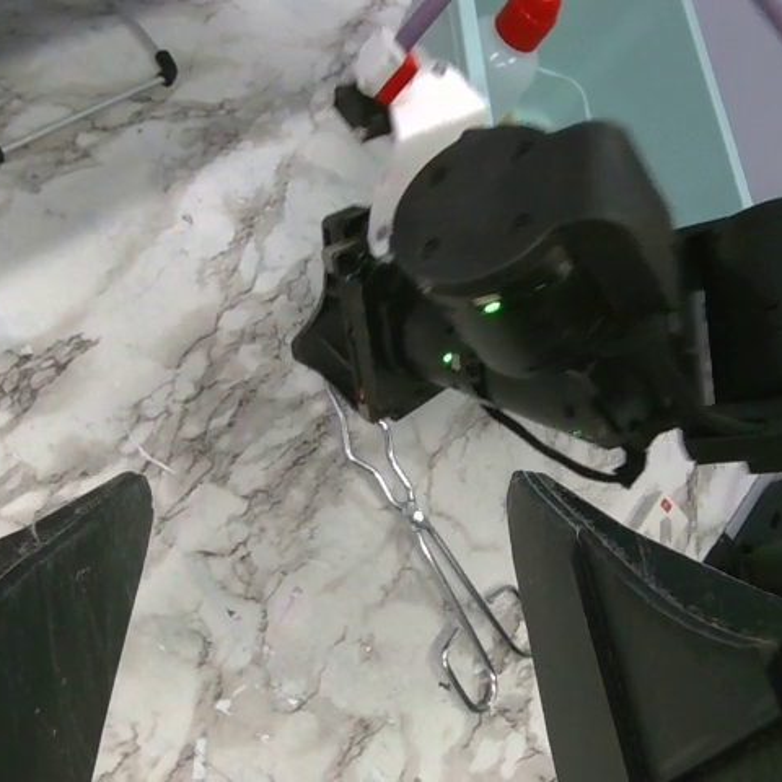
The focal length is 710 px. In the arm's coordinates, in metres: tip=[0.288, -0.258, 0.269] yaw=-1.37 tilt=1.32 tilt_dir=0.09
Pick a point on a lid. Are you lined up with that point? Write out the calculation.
Lid: pixel (520, 31)
Going straight down, the gripper lands at: (149, 621)
Error right in the picture ≈ 0.168 m
Error up in the picture ≈ 0.355 m
Picture right, in the arm's axes = (cos(yaw), sin(yaw)) = (cos(-1.37), sin(-1.37)) = (0.199, -0.980)
Picture up, in the arm's axes = (-sin(yaw), cos(yaw)) = (0.980, 0.199)
Move = error right × picture right + error up × picture up = 0.168 × (0.199, -0.980) + 0.355 × (0.980, 0.199) = (0.381, -0.094) m
Target = tip + move = (0.288, -0.258) + (0.381, -0.094) = (0.669, -0.352) m
Distance to move = √(0.381² + (-0.094)²) = 0.392 m
Lined up (within 0.02 m)? 0.392 ≥ 0.02, so no
